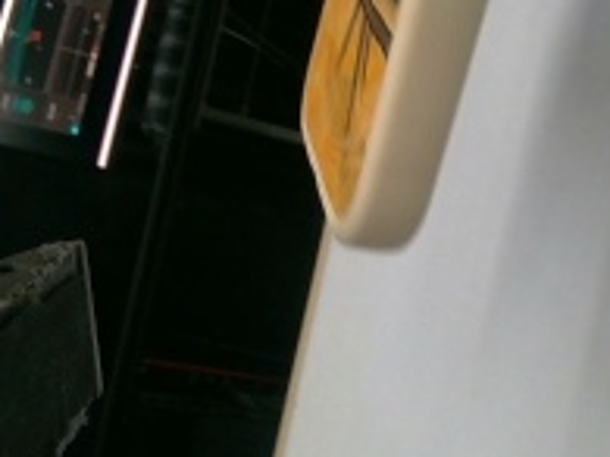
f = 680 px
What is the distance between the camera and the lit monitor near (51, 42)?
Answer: 1591 mm
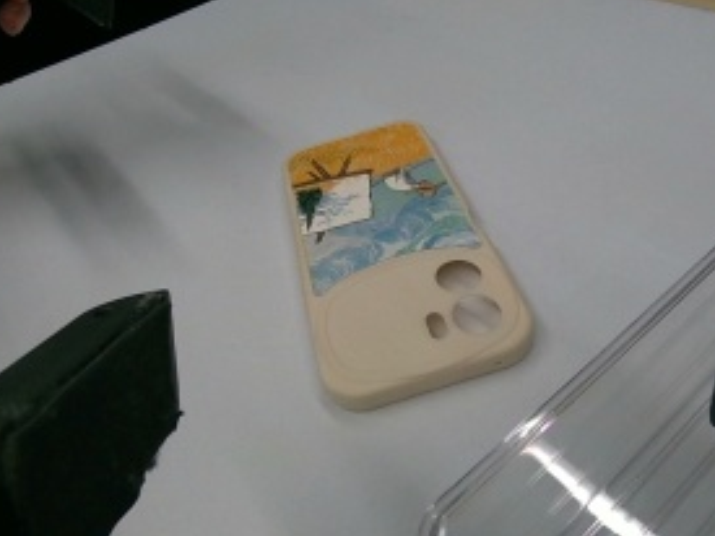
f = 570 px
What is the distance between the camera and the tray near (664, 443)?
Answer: 172 mm
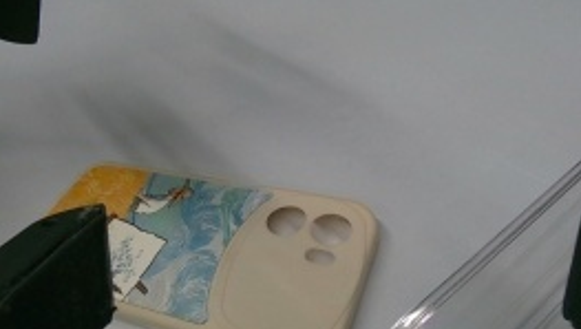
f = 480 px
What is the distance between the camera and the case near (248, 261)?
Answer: 203 mm
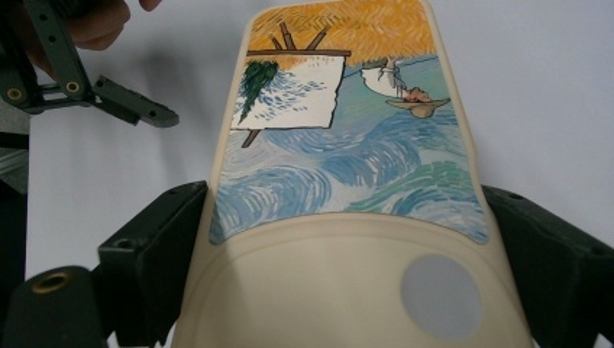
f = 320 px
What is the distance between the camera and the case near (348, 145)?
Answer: 86 mm
